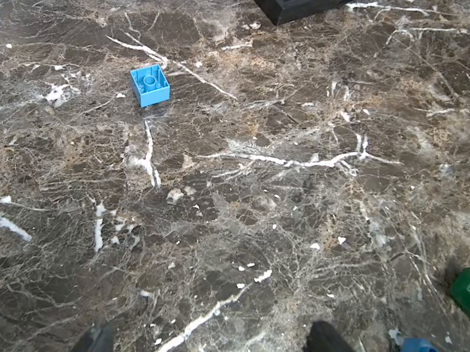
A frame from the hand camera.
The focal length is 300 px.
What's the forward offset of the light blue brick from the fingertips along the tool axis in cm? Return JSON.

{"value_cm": 25}

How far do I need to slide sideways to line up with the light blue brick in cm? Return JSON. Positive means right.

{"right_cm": -6}

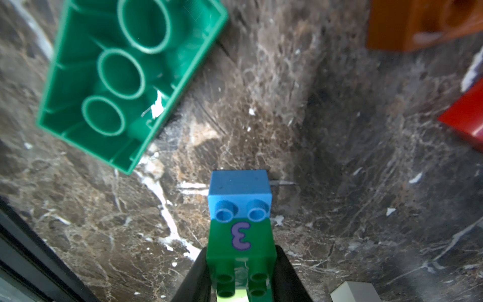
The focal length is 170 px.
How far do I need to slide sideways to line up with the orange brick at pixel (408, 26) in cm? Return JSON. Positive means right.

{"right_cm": 5}

